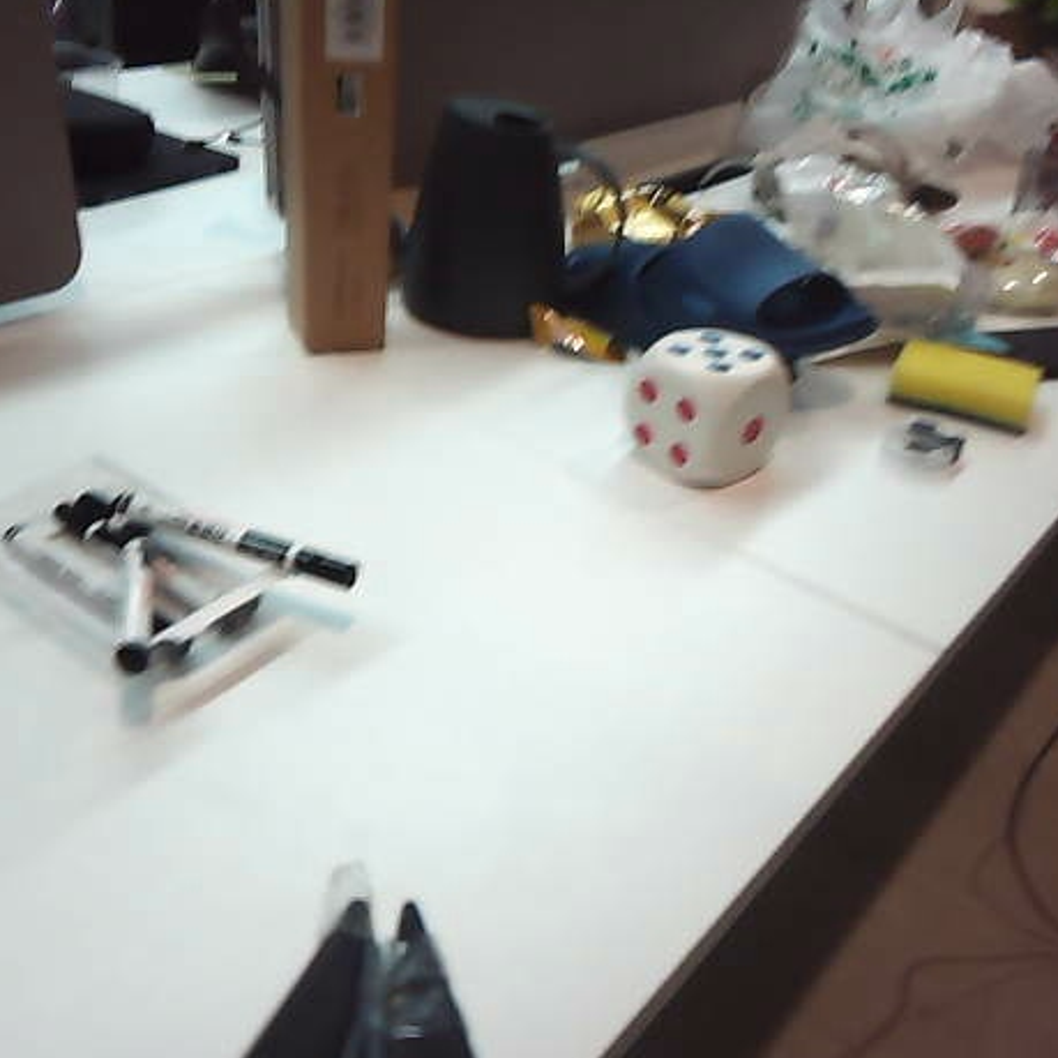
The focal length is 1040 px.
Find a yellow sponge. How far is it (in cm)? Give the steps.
Pixel: (966, 383)
Edge pixels: (957, 411), (972, 353)
Size in the image = sqrt((972 - 957)^2 + (411 - 353)^2) = 60 px
Actual size: about 4.7 cm
Depth = focal length * actual size / size in the image = 1040 * 4.7 / 60 = 81.5 cm
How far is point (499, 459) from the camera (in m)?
0.721
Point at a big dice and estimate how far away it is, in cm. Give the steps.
Pixel: (708, 406)
Edge pixels: (625, 409), (791, 409)
Size in the image = 791 - 625 = 166 px
Actual size: about 11.1 cm
Depth = focal length * actual size / size in the image = 1040 * 11.1 / 166 = 69.5 cm
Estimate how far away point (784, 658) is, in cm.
56.7
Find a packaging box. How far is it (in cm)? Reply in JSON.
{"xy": [26, 526], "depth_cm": 61.3}
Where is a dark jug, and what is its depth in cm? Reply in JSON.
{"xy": [489, 215], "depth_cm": 84.1}
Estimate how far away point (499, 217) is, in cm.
84.2
